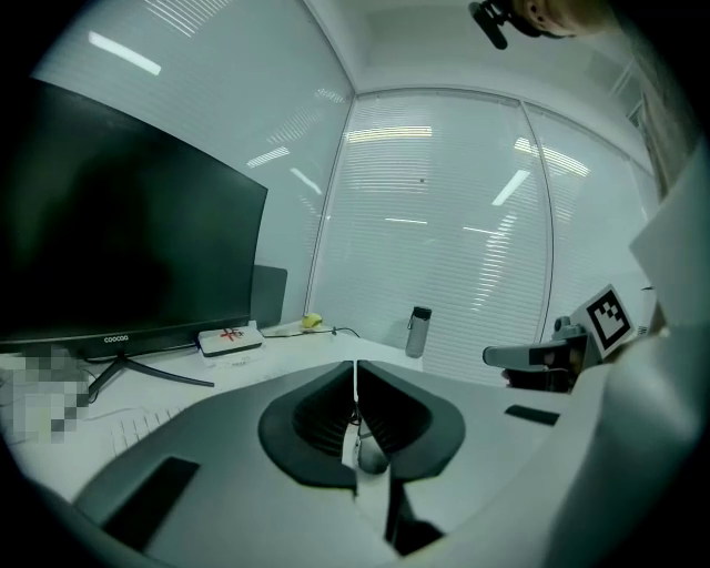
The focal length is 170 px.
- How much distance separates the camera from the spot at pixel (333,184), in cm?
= 87.6
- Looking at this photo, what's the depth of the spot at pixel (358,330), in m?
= 0.813
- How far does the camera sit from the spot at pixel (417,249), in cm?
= 72.8
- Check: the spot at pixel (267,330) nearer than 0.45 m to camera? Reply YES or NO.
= NO
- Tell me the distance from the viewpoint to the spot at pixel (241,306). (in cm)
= 38.1
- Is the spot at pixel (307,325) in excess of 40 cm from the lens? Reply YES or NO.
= YES
